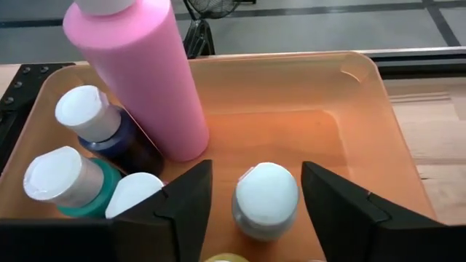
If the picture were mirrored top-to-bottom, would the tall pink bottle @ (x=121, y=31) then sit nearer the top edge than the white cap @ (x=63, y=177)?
no
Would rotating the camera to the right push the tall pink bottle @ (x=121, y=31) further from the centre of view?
yes
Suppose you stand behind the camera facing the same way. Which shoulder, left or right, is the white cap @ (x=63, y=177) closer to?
left
